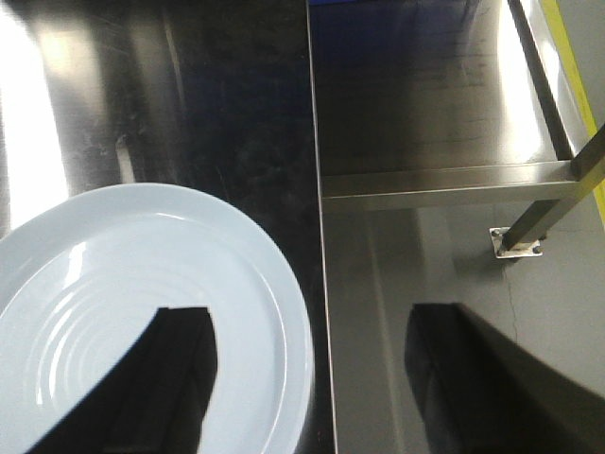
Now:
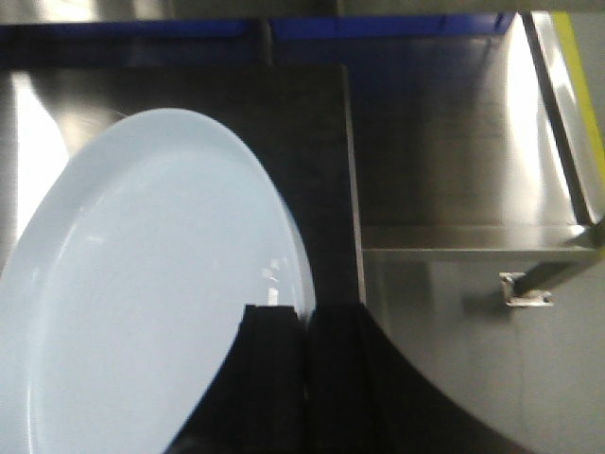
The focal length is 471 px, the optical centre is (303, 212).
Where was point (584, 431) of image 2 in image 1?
[581, 380]
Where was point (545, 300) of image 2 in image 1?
[535, 251]
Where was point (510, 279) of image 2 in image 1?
[499, 233]
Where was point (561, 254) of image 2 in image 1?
[546, 189]
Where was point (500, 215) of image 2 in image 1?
[484, 157]
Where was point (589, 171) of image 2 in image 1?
[569, 110]
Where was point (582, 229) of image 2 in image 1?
[563, 164]
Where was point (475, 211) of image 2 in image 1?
[458, 155]
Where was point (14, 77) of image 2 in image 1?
out of view
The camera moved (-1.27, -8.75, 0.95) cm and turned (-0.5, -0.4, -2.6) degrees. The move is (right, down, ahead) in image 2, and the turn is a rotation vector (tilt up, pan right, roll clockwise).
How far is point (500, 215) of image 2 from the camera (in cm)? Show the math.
Same point in image 1: (484, 157)
Lens distortion: small
Corrected for the turn = (484, 157) rotated by (0.5, 0.4, 2.6) degrees = (490, 161)
Shift in y = 161 - 215 = -54 px
Pixels from centre = 161 - 212 = -51 px
Depth = (focal length × move down - pixels from centre × move ahead) / shift = (471 × (-8.75) - (-51) × 0.95) / (-54) = (-4121.25 - (-48.45)) / (-54) = -4072.8 / (-54) = 75.4 cm
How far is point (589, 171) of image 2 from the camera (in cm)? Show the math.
Same point in image 1: (569, 110)
Lens distortion: small
Corrected for the turn = (569, 110) rotated by (0.5, 0.4, 2.6) degrees = (578, 118)
Shift in y = 118 - 171 = -53 px
Pixels from centre = 118 - 212 = -94 px
Depth = (focal length × move down - pixels from centre × move ahead) / shift = (471 × (-8.75) - (-94) × 0.95) / (-53) = (-4121.25 - (-89.3)) / (-53) = -4031.95 / (-53) = 76.1 cm
